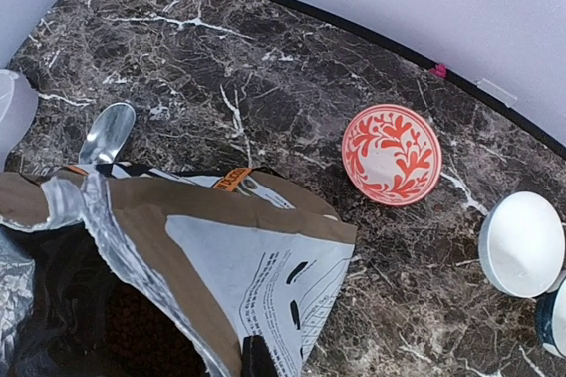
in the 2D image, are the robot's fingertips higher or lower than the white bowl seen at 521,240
lower
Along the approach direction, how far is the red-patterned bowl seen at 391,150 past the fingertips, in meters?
about 0.294 m
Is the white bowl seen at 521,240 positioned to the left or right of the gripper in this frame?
right
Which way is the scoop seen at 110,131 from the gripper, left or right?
left
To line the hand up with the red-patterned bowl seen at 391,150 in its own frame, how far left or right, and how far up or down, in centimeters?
right: 18.0 cm, then down: 4.8 cm
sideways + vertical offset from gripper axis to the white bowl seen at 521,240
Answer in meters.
right: 0.338 m, then down: 0.115 m
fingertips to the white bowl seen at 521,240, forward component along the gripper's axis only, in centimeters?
about 18.4 cm
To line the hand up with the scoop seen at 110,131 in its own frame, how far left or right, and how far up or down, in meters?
left: 0.165 m, then down: 0.038 m
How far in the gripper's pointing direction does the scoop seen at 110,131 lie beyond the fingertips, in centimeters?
about 33.4 cm
